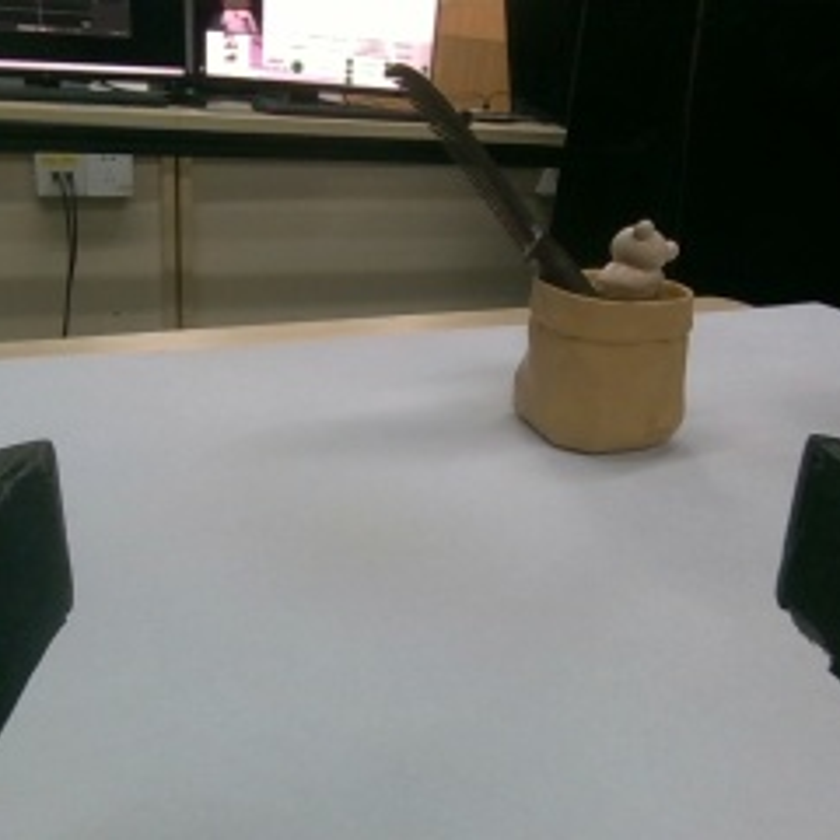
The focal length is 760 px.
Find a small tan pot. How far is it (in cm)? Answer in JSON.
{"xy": [600, 376], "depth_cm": 36.3}
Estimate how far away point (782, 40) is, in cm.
117.4
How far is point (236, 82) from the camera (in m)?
1.794
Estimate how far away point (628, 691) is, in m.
0.233
